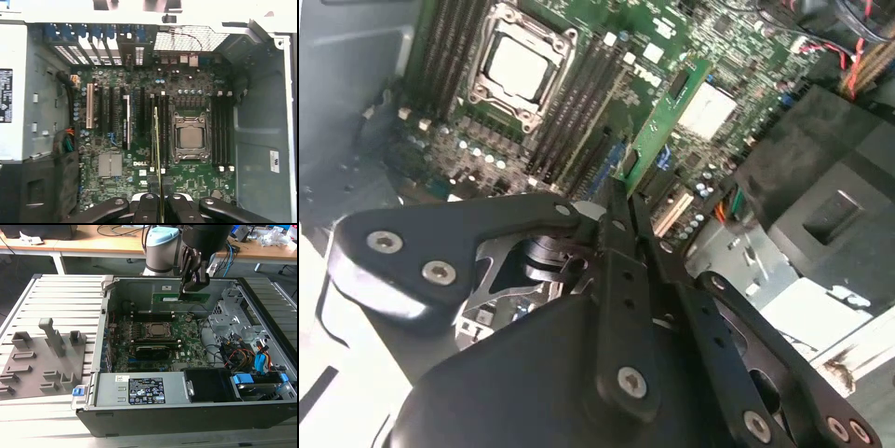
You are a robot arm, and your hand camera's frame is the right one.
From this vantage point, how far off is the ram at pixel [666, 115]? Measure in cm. 15.9 centimeters
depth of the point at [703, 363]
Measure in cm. 7.8 centimeters
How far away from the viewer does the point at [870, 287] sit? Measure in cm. 24.1 centimeters
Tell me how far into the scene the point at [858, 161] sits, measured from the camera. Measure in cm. 22.4 centimeters
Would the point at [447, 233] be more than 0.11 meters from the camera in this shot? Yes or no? no
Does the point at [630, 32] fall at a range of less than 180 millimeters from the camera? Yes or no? no
